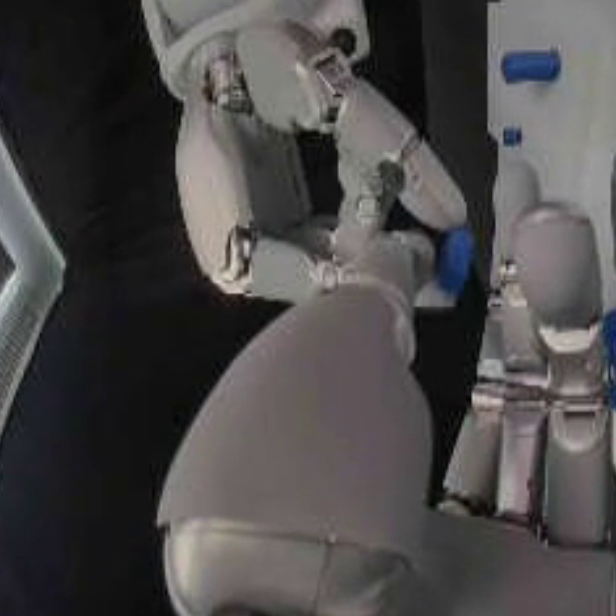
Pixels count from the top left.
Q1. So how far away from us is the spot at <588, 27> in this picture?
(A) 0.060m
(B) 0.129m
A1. B

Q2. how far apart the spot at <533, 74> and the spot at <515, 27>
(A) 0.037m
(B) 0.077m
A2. B

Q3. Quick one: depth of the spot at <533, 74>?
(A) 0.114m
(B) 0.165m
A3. B

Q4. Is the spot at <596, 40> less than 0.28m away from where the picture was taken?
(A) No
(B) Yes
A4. B

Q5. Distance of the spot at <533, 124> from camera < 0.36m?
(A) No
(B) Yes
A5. B

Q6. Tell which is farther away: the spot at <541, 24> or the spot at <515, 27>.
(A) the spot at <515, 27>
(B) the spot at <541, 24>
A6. A

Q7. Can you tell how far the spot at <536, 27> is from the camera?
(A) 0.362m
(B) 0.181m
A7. B

